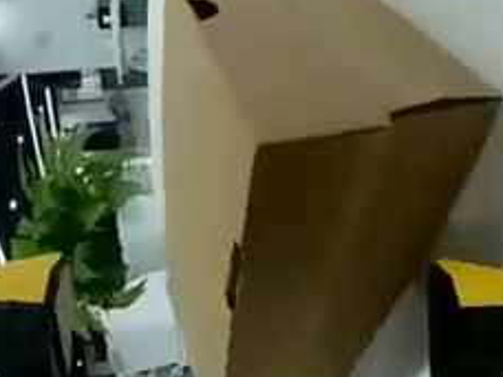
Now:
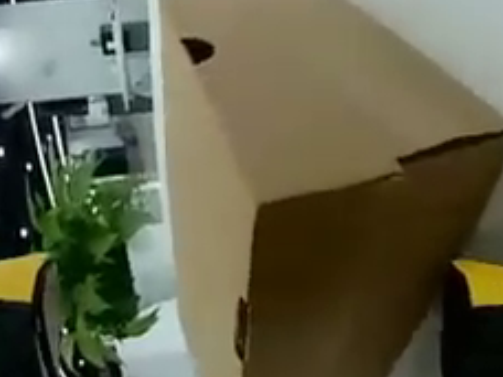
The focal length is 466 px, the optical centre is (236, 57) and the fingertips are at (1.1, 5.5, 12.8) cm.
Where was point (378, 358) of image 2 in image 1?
[360, 325]
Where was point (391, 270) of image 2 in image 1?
[377, 229]
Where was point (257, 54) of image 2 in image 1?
[259, 14]
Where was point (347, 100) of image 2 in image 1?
[341, 59]
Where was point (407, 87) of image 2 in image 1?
[397, 52]
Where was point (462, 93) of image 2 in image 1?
[449, 61]
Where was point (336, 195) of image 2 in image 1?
[330, 141]
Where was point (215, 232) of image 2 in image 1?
[210, 186]
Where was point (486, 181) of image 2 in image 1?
[471, 146]
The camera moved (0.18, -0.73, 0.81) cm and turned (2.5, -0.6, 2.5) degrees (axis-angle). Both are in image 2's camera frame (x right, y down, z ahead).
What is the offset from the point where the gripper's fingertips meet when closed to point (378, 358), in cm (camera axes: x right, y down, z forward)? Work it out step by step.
In image 1: (360, 325)
Lens distortion: too large to triangulate
Depth by eye ≈ 18.3 cm
Right of the camera ≈ 6.8 cm
Down from the camera ≈ 14.6 cm
Offset = (right, down, depth) - fingertips = (6.8, 14.6, 18.3) - (1.1, 5.5, 12.8) = (5.7, 9.1, 5.5) cm
Is that point where the fingertips would close? no
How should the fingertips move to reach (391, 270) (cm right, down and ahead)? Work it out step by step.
In image 1: (377, 229)
Lens distortion: too large to triangulate
Depth by eye ≈ 13.7 cm
Right of the camera ≈ 5.1 cm
Down from the camera ≈ 7.1 cm
Offset = (right, down, depth) - fingertips = (5.1, 7.1, 13.7) - (1.1, 5.5, 12.8) = (4.0, 1.6, 0.9) cm
Is that point where the fingertips would close? maybe
